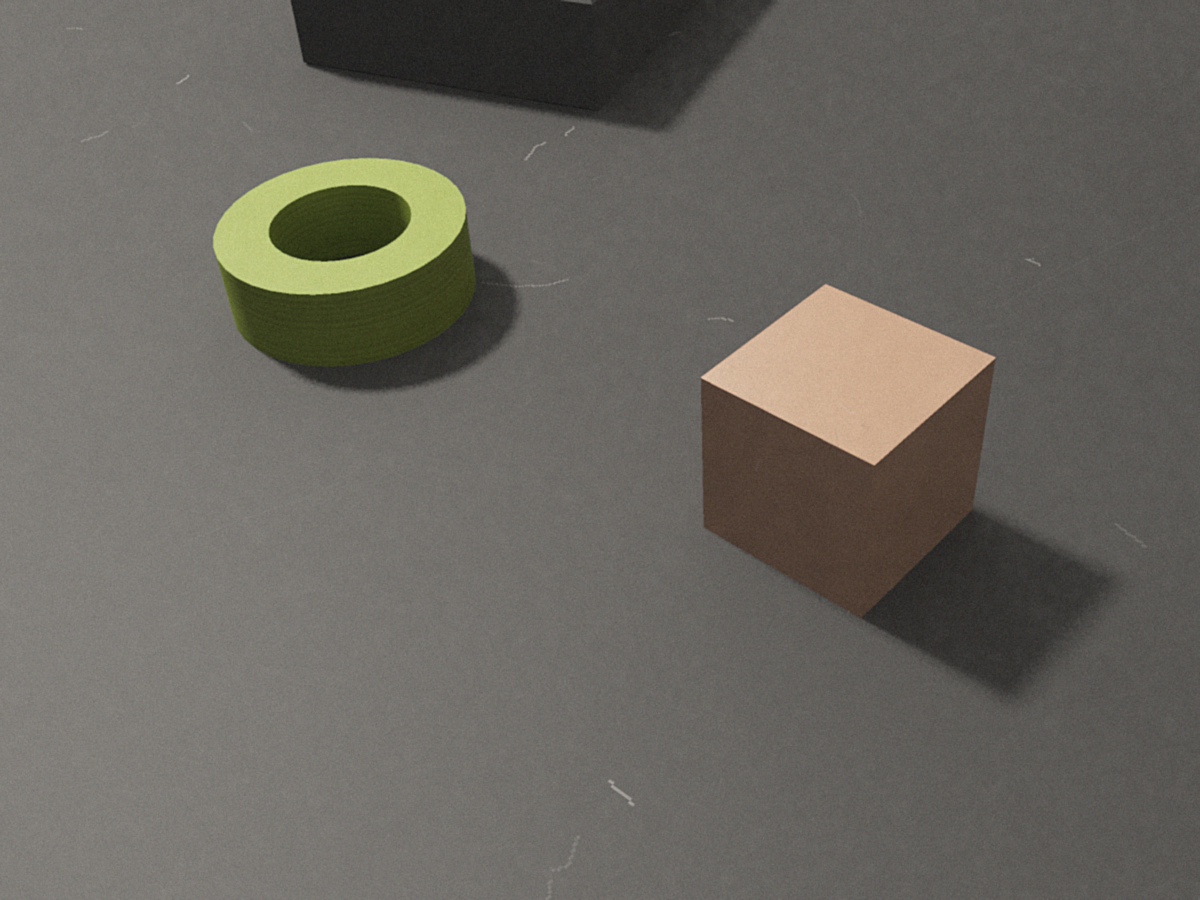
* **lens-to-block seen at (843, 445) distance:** 23 centimeters
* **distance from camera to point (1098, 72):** 39 centimeters
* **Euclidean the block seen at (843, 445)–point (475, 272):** 13 centimeters
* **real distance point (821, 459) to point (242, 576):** 11 centimeters
